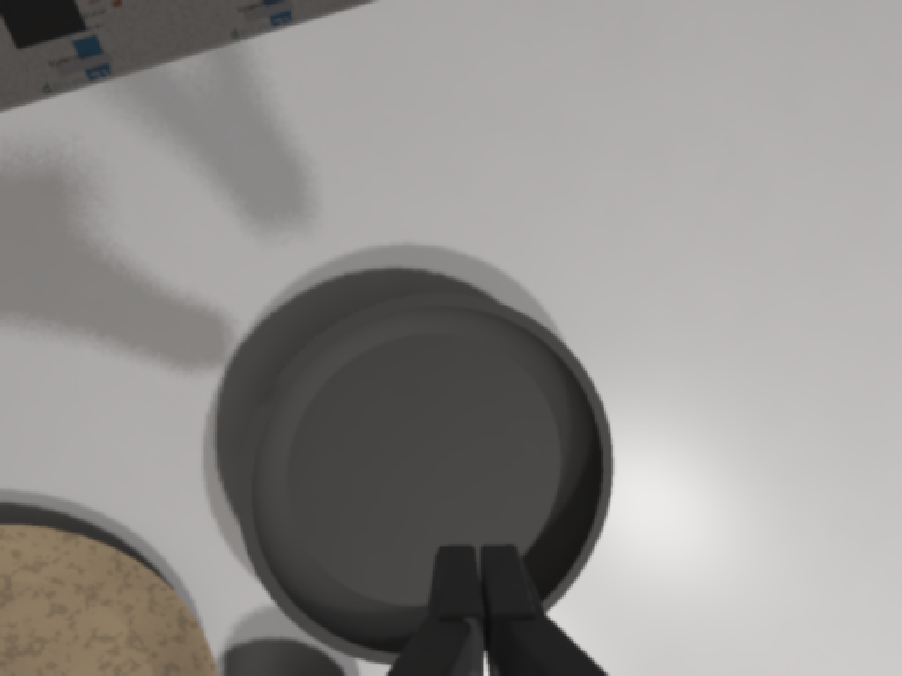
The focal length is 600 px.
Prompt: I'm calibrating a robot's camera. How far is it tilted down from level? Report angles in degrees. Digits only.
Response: 76

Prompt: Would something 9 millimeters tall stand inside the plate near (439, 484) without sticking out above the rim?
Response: yep

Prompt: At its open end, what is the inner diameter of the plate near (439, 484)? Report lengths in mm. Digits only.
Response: 124

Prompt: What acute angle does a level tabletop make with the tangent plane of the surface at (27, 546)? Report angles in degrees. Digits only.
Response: 20

